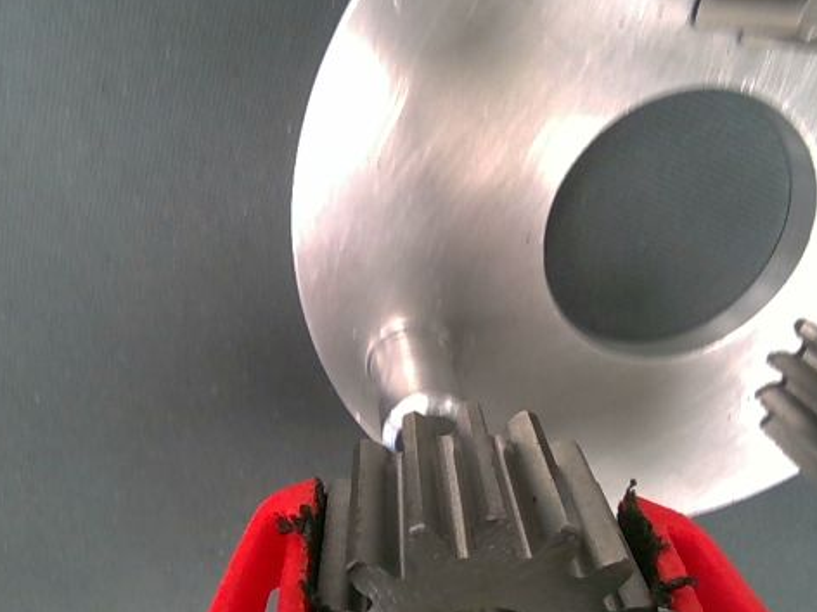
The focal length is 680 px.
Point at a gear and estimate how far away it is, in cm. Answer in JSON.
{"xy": [482, 583], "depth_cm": 7.5}
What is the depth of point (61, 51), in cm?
10.7
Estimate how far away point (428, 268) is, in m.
0.124
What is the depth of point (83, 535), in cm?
15.3
